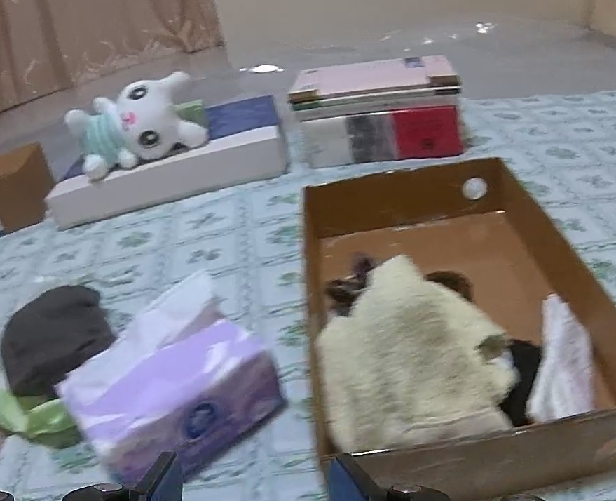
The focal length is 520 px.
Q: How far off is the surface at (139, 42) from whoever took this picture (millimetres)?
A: About 2097 millimetres
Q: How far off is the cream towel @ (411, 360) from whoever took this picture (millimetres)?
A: About 287 millimetres
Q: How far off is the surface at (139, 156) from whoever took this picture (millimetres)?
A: About 724 millimetres
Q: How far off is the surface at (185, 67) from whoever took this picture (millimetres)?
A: About 1791 millimetres
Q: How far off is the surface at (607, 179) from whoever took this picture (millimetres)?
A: About 600 millimetres
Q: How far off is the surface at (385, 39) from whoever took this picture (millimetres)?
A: About 1470 millimetres
